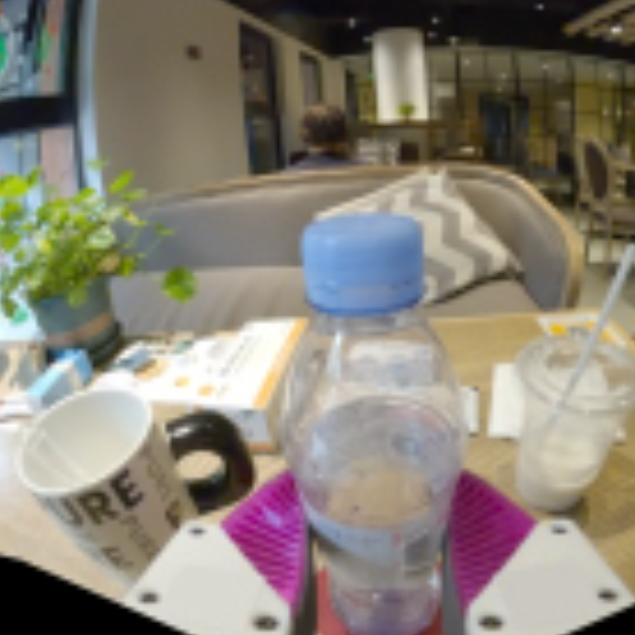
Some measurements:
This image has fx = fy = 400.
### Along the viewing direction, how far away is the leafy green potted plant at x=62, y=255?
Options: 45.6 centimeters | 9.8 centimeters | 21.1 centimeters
45.6 centimeters

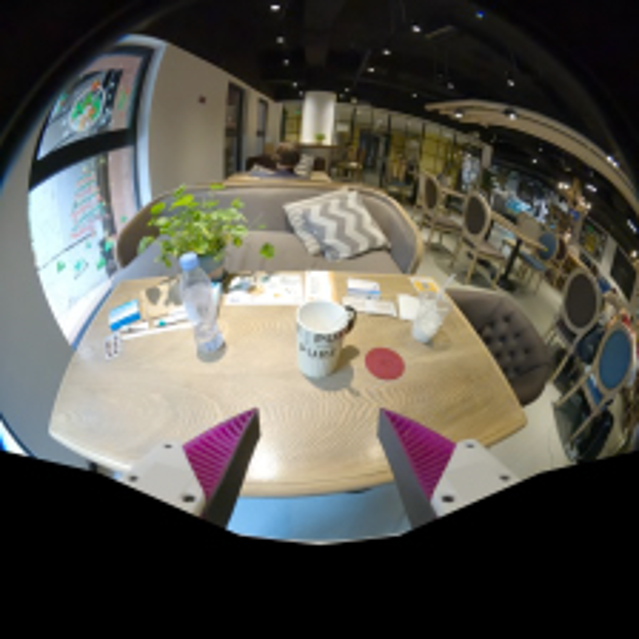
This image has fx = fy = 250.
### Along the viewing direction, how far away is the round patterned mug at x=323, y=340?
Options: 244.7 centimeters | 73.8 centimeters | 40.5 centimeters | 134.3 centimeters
40.5 centimeters

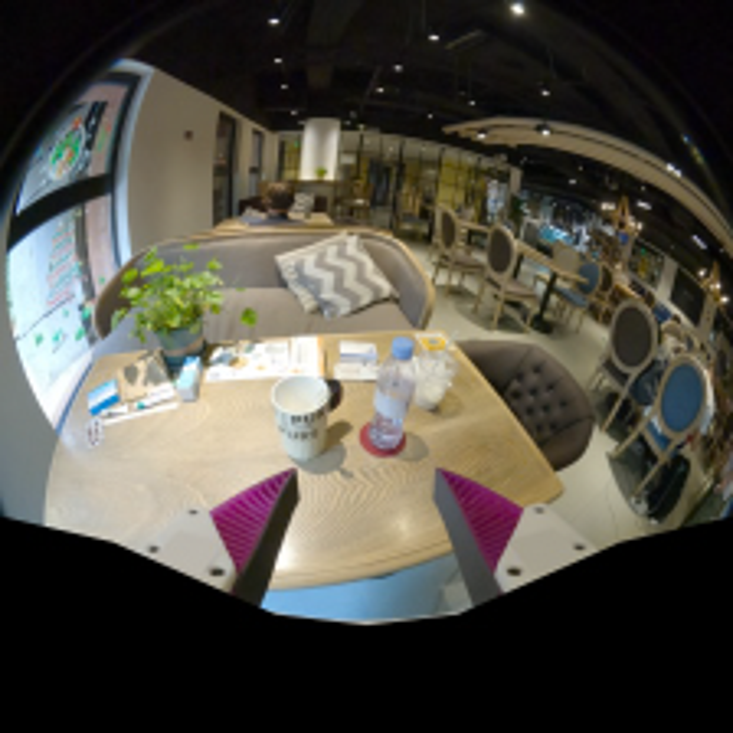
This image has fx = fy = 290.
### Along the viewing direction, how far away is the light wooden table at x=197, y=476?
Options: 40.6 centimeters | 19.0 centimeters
40.6 centimeters

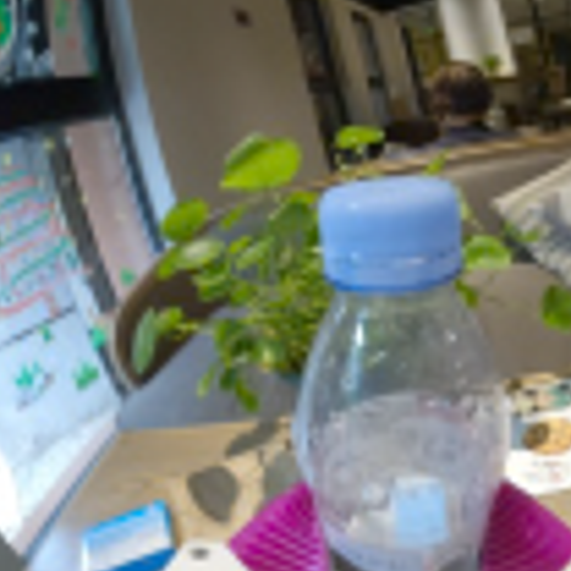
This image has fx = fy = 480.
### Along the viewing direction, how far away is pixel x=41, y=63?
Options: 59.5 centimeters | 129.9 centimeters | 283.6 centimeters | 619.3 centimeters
129.9 centimeters

